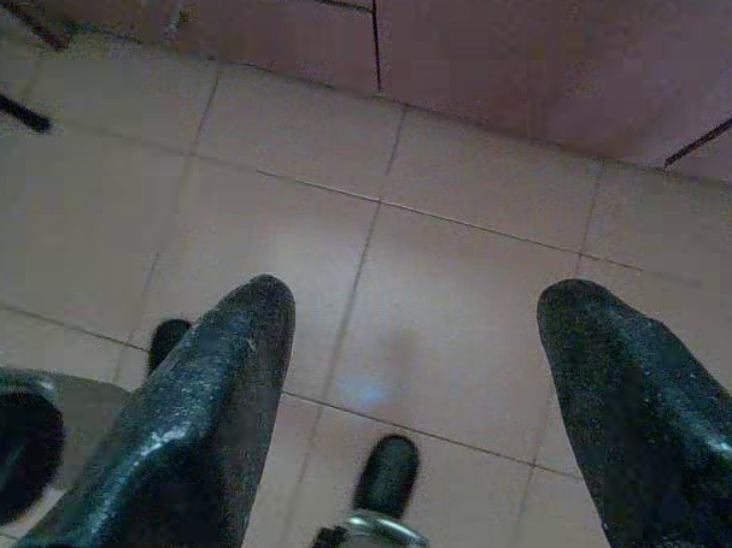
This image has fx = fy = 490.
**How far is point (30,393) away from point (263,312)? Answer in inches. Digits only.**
14.2

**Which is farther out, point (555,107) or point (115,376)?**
point (115,376)

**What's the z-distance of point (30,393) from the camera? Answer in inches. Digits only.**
13.9

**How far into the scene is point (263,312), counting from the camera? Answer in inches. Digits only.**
3.2

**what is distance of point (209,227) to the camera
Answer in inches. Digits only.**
27.9

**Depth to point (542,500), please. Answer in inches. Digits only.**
25.5

